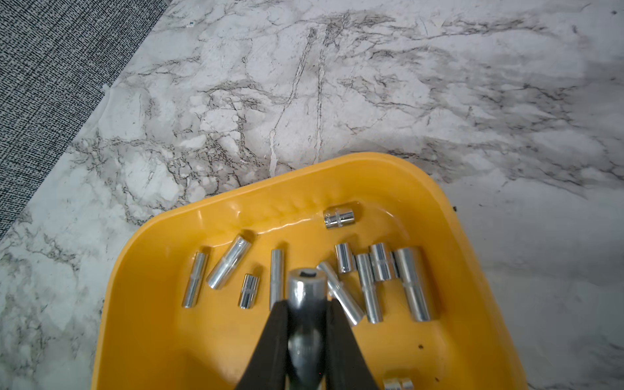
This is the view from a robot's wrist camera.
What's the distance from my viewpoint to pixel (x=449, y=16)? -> 9.7 in
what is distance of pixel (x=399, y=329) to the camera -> 6.6 in
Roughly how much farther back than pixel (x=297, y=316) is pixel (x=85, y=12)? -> 10.3 in
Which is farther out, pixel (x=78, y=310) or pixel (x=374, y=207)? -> pixel (x=78, y=310)
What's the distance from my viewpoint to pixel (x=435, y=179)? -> 7.7 in
